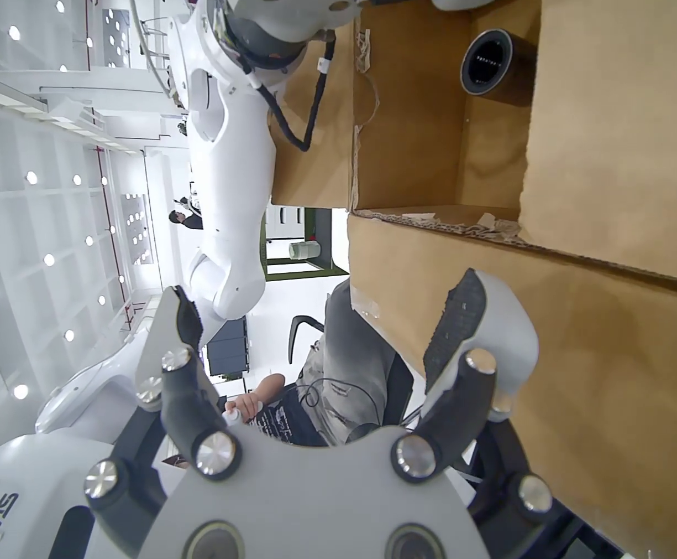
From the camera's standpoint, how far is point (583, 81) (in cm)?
10.4

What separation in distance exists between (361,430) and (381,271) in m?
0.582

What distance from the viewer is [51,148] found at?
418.9 centimetres

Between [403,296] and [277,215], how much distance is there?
1.794 meters

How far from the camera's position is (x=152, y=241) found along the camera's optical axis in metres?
6.123

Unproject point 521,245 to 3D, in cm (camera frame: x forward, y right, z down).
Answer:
(14.0, 9.7, -1.8)

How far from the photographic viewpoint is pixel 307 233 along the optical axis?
130.3cm

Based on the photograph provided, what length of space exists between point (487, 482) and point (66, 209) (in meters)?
7.077

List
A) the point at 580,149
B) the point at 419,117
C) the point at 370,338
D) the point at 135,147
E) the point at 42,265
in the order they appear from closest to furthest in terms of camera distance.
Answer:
the point at 580,149 < the point at 419,117 < the point at 370,338 < the point at 42,265 < the point at 135,147

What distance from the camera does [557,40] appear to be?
109 mm

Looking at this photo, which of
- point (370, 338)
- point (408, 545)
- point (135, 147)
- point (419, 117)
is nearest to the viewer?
point (408, 545)

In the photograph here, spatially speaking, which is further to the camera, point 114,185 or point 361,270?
point 114,185

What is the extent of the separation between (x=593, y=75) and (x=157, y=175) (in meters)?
7.548

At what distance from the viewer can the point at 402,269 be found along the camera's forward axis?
0.754 feet

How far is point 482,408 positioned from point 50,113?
22.335 feet

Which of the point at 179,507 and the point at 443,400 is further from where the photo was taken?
the point at 443,400

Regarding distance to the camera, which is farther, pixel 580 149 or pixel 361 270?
pixel 361 270

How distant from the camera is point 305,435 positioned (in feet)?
2.723

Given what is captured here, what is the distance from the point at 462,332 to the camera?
0.084 meters

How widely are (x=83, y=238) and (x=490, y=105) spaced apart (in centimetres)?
726.8

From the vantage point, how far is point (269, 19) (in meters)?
0.123

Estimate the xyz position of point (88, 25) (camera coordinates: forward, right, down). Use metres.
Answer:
(4.114, -4.832, -4.931)

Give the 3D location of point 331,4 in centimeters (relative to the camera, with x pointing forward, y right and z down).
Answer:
(12.0, -0.3, -13.8)
